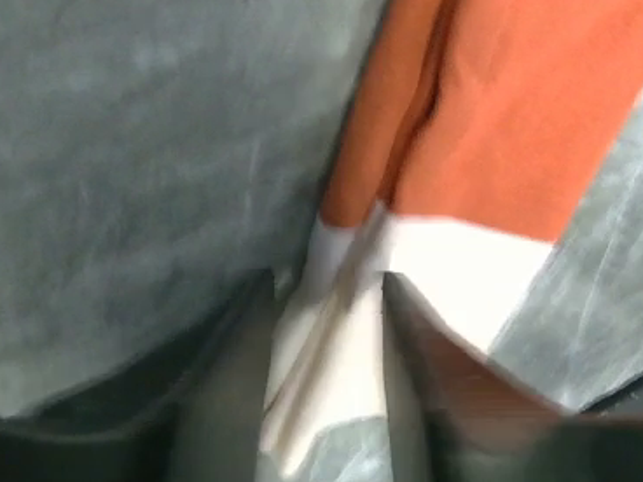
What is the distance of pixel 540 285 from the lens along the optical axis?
0.229 meters

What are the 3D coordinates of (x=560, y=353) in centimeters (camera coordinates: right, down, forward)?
(9.7, 4.5, 27.5)

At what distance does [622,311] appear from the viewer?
0.286 m

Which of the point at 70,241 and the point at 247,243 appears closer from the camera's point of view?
the point at 70,241

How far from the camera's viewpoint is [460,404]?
7.8 cm

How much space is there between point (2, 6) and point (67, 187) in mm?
32

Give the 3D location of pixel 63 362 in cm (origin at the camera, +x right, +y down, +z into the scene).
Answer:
(-5.0, 2.3, 13.6)

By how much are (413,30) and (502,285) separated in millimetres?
87

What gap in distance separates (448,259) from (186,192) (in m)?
0.070

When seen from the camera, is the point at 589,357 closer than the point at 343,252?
No

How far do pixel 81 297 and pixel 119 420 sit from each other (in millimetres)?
62

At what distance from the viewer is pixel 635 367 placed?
1.124 ft

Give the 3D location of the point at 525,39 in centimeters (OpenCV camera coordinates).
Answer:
(4.1, -4.1, 13.5)

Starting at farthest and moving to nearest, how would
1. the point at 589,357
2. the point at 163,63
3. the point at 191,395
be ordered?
the point at 589,357
the point at 163,63
the point at 191,395

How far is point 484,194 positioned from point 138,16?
0.090 meters

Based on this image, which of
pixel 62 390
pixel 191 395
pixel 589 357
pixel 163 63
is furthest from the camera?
pixel 589 357

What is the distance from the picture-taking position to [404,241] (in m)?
0.152

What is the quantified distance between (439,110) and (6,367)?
95 millimetres

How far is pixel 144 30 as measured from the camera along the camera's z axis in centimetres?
10.5

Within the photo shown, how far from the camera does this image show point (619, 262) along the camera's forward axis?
10.06 inches

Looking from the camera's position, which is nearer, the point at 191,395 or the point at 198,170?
the point at 191,395

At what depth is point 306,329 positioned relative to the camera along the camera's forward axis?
0.164 metres

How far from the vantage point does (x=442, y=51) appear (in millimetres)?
128
